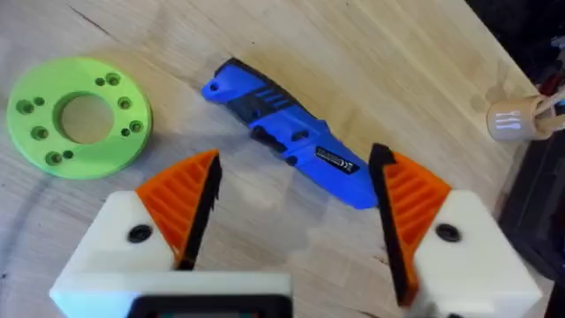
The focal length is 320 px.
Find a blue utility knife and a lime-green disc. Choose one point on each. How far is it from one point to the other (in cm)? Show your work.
Blue utility knife: at (285, 127), depth ≈ 28.6 cm
Lime-green disc: at (71, 78), depth ≈ 23.4 cm
Offset across the image ≈ 15.8 cm
Depth offset = 28.6 − 23.4 = 5.2 cm
Distance = √(offset across the image² + depth offset²) = √(15.8² + 5.2²) = 16.6 cm
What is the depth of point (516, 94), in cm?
50.0
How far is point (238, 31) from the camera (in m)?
0.310
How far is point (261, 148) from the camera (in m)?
0.315
